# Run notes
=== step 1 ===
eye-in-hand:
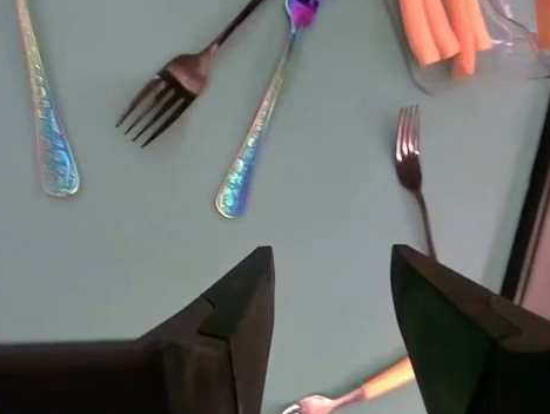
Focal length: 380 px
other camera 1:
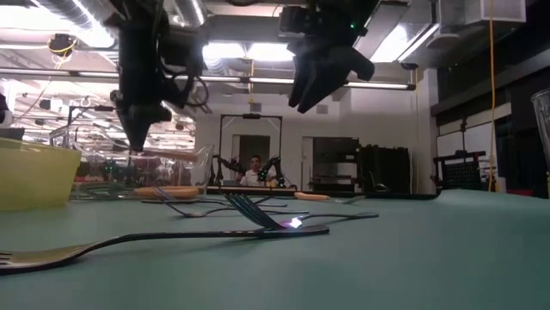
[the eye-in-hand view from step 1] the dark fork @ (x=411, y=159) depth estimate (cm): 30
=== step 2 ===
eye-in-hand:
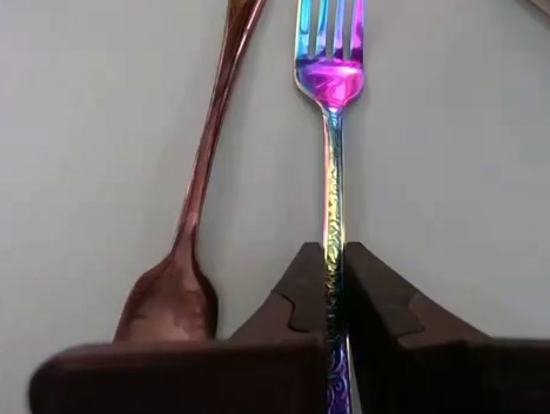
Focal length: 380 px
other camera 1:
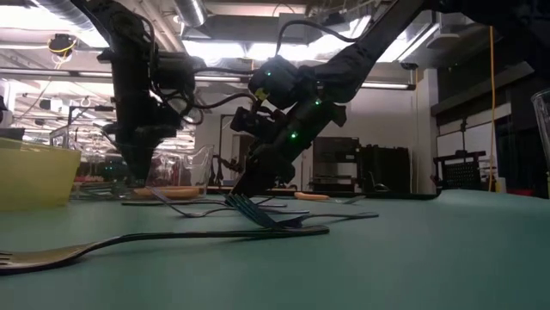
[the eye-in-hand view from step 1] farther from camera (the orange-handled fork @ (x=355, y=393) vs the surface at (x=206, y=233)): orange-handled fork @ (x=355, y=393)
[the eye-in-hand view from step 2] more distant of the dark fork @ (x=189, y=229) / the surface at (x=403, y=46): surface at (x=403, y=46)
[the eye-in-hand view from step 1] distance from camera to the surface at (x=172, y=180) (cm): 23
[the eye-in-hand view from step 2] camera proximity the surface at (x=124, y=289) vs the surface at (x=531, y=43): surface at (x=124, y=289)
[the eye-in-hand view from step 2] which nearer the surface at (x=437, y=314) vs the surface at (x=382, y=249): surface at (x=437, y=314)
